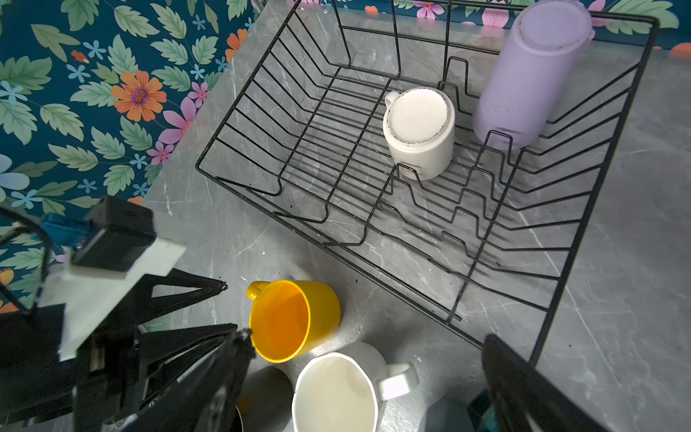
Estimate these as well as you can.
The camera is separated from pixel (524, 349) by 11 in.
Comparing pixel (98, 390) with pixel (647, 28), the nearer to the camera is pixel (98, 390).
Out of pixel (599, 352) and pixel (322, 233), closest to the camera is pixel (599, 352).
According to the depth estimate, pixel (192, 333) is 8 in from the camera.
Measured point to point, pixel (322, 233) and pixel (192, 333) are 9 in apart.
